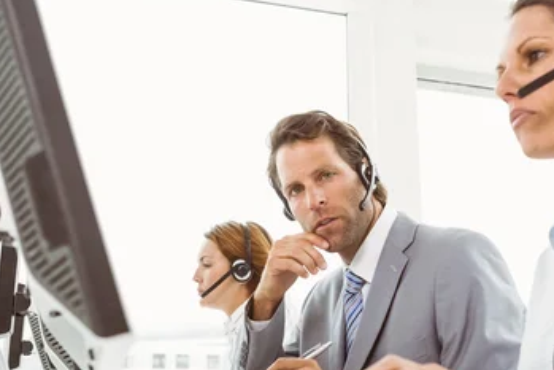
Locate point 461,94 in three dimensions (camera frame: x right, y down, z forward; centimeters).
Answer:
(81, -40, 323)

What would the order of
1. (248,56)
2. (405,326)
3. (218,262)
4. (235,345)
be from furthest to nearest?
(248,56) → (218,262) → (235,345) → (405,326)

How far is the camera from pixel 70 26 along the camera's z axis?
2821mm

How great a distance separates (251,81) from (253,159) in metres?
0.31

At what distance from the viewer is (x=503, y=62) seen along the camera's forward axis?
4.06 ft

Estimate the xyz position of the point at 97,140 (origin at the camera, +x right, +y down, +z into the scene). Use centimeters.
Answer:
(-63, -16, 271)

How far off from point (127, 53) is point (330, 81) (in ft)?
2.61

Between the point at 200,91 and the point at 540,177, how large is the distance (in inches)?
58.8

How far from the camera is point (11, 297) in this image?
1.32 meters

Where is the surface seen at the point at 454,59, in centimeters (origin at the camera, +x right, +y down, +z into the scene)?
(76, -54, 312)

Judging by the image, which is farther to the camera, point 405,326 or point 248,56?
point 248,56

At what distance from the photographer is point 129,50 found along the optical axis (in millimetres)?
2827

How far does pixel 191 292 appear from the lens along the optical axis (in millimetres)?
2624

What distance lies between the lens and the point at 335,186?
6.02ft

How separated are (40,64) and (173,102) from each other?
7.52ft

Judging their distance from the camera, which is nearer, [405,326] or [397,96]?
[405,326]

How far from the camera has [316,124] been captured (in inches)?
74.6

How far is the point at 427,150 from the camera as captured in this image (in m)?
3.03

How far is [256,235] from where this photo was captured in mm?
2502

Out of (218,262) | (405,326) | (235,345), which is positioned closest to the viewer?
(405,326)

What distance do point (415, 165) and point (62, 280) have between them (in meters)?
2.42

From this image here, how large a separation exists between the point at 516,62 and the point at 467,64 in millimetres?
2025

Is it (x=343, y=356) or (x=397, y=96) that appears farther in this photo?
(x=397, y=96)
